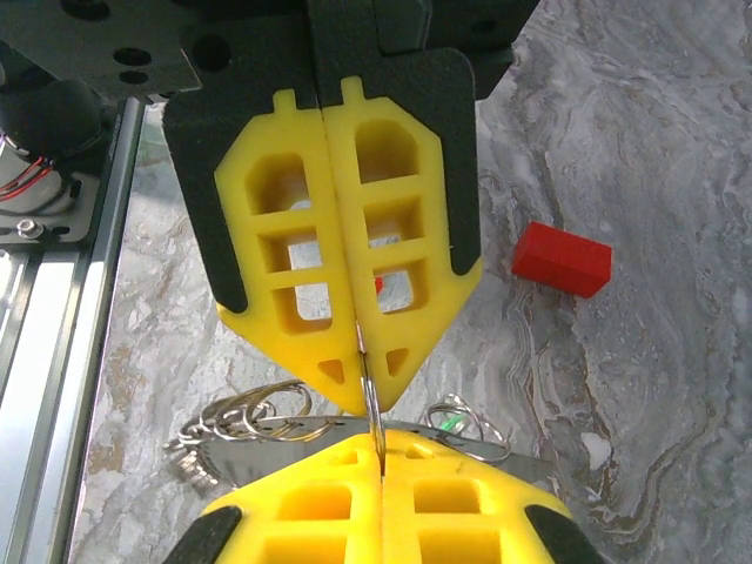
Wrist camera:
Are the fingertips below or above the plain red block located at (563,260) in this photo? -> In the photo, the fingertips are below the plain red block located at (563,260).
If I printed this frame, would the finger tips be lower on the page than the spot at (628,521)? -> No.
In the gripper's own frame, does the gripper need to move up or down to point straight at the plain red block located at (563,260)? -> You'd move down.
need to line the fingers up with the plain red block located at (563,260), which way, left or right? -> From what I can see, right.
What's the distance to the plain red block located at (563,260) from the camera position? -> 12.2 in from the camera.
